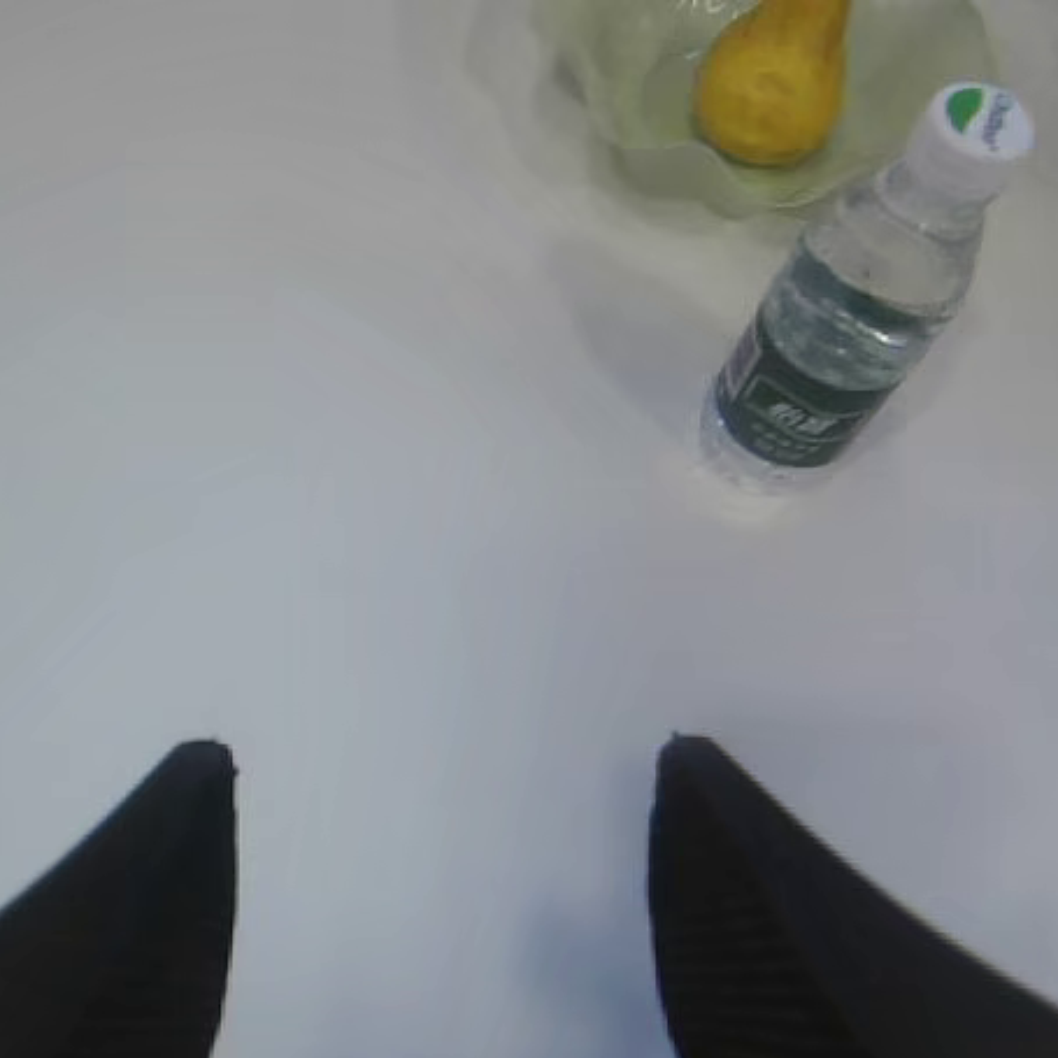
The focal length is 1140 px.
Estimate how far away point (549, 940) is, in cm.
37.6
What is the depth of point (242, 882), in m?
0.374
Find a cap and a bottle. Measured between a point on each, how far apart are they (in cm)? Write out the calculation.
Cap: pixel (973, 133), depth ~ 32.4 cm
Bottle: pixel (875, 280), depth ~ 36.4 cm
Difference across the image ~ 3.4 cm
Depth difference = 36.4 - 32.4 = 4.0 cm
Straight-line distance = sqrt(difference across the image**2 + depth difference**2) = sqrt(3.4**2 + 4.0**2) = 5.2 cm
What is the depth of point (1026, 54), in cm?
61.3
